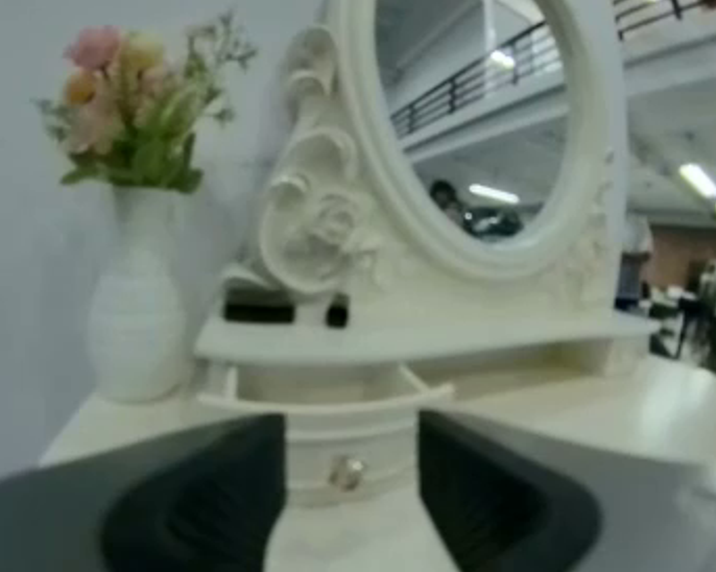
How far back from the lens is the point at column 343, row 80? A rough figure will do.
12 in.
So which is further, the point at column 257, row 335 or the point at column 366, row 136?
The point at column 366, row 136.
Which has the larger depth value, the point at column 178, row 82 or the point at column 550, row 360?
The point at column 550, row 360.
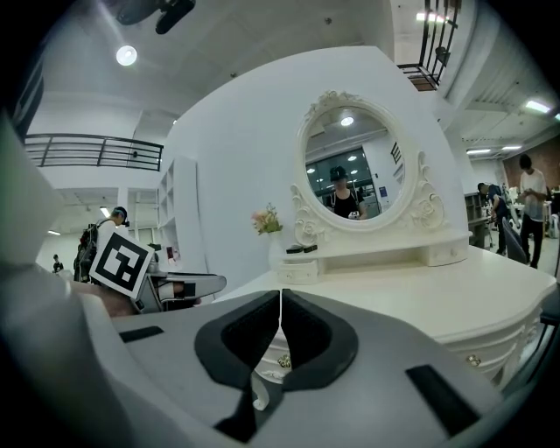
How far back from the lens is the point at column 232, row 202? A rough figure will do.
37 in.
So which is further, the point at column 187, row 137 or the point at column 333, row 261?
The point at column 187, row 137.
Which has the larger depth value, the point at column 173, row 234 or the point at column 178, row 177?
The point at column 173, row 234.
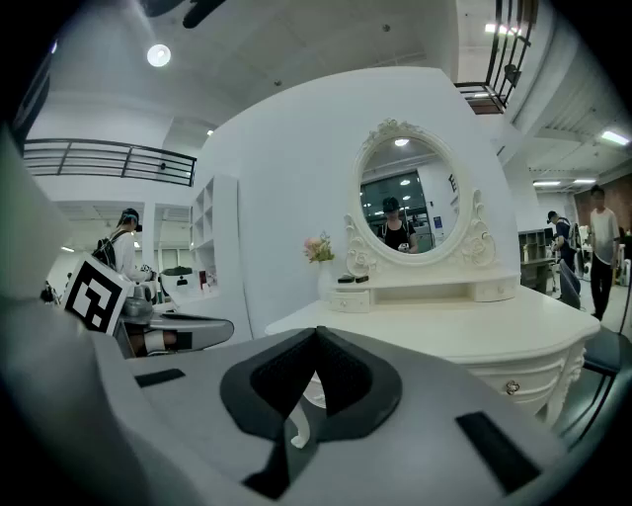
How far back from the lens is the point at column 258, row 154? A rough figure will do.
46 in.
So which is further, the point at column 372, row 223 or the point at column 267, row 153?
The point at column 267, row 153.
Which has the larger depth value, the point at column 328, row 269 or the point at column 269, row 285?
The point at column 269, row 285.
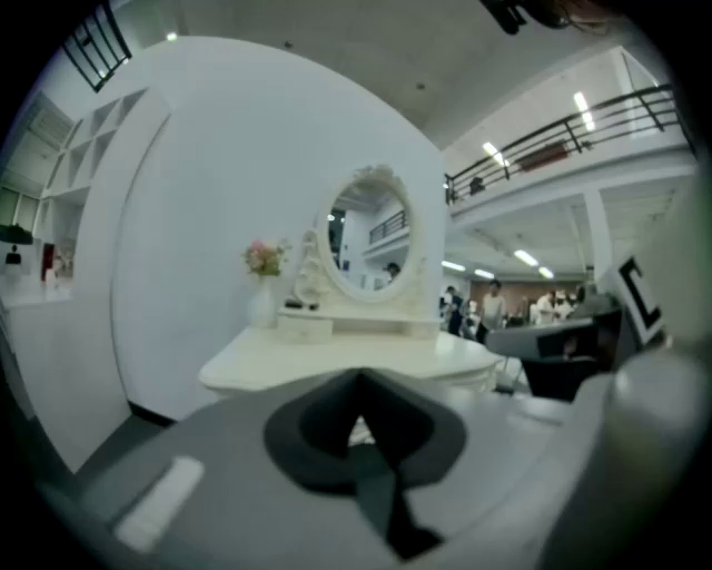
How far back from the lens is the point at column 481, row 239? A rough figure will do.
125 in.
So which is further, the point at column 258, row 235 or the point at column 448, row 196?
The point at column 448, row 196.
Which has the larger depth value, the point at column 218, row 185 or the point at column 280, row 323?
The point at column 218, row 185.
